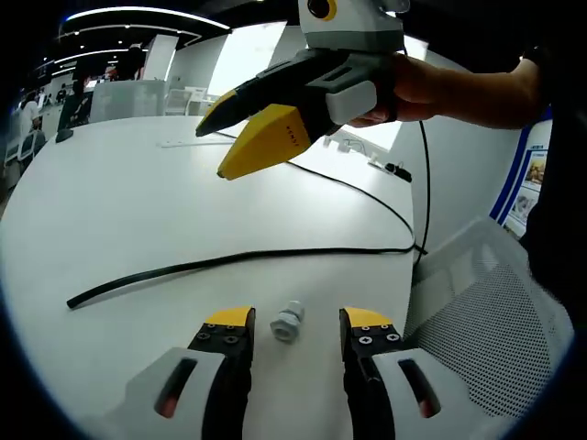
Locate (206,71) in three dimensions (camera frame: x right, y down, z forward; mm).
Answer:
(-2321, -3885, 3492)

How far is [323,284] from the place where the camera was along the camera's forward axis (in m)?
0.199

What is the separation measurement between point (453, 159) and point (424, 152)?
0.401 m

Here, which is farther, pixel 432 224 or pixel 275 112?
pixel 432 224

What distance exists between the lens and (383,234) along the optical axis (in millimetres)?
364

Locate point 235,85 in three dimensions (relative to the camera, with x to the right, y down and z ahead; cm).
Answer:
(-129.9, -289.0, 322.1)

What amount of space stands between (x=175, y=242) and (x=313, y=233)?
0.597ft

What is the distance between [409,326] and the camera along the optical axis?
207 millimetres

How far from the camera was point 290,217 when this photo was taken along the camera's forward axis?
0.292 m

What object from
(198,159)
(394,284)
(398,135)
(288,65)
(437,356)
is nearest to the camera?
(288,65)

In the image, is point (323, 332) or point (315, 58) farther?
point (323, 332)

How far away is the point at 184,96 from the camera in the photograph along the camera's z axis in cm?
237.9

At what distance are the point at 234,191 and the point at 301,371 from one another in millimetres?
271

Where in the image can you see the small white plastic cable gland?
(287, 321)

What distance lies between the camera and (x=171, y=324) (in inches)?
4.17

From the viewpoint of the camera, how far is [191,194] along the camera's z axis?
25.1 centimetres

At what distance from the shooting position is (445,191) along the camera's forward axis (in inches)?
72.97

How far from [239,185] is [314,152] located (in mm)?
623
